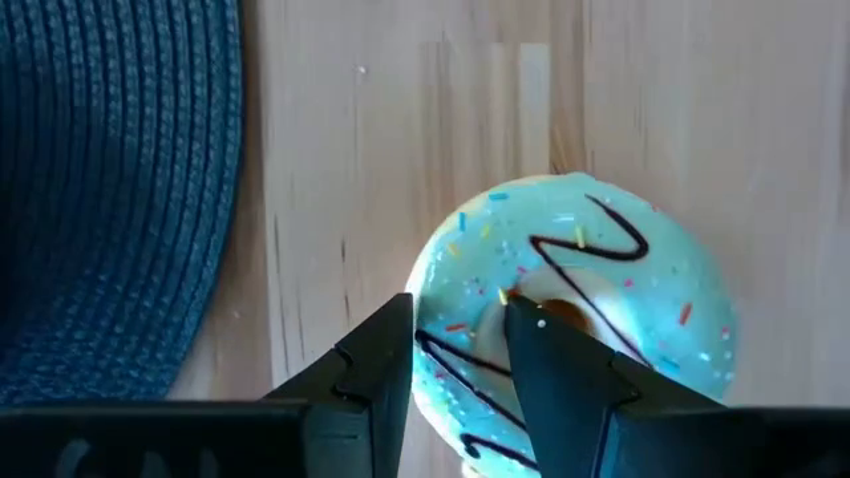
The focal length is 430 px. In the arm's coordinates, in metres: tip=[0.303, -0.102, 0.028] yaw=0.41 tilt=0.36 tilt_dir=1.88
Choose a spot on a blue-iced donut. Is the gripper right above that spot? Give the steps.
Blue-iced donut: pixel (559, 239)
Where the gripper would land: (468, 318)
Offset right in the image ≈ 0.020 m
Offset up in the image ≈ 0.019 m
Image right, in the arm's axes = (cos(yaw), sin(yaw)) = (cos(0.41), sin(0.41)) = (0.917, 0.399)
Image up, in the arm's axes = (-sin(yaw), cos(yaw)) = (-0.399, 0.917)
Move = offset right × image right + offset up × image up = 0.020 × (0.917, 0.399) + 0.019 × (-0.399, 0.917) = (0.011, 0.025) m
Target = tip + move = (0.303, -0.102) + (0.011, 0.025) = (0.314, -0.077) m
Distance to move = √(0.011² + 0.025²) = 0.027 m
Lined up (within 0.02 m)? 0.027 ≥ 0.02, so no
